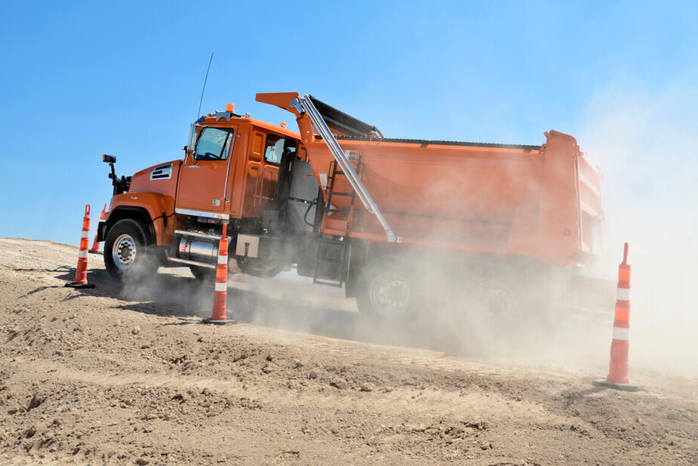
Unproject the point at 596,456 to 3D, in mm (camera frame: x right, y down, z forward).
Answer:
(1654, 1493, 3825)

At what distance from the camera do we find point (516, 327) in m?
7.34

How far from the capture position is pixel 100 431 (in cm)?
459

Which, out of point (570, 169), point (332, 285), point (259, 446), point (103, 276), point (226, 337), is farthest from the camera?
point (103, 276)

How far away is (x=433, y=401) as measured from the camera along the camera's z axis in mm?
4707

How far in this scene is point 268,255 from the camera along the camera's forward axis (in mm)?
9607

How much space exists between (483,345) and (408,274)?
1.44 meters

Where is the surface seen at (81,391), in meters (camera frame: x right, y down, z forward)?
(-2.50, 1.48, 5.30)

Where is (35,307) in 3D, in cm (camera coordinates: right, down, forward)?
(-428, 101, 775)

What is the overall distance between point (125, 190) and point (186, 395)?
25.1 feet

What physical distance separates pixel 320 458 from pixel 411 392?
120 centimetres

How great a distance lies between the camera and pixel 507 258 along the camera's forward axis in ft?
25.0

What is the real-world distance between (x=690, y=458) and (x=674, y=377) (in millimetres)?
2064

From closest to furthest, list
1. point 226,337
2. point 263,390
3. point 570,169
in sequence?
point 263,390, point 226,337, point 570,169

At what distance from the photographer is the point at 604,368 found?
5.97 meters

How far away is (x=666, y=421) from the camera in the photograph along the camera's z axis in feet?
14.2

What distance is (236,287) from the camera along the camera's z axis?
1156 cm

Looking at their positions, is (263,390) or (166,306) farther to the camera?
(166,306)

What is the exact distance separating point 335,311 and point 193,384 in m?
4.44

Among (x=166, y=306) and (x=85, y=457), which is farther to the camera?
(x=166, y=306)

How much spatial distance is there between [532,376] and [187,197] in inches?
281

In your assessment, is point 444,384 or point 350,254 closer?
point 444,384

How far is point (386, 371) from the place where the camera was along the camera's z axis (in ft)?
17.3
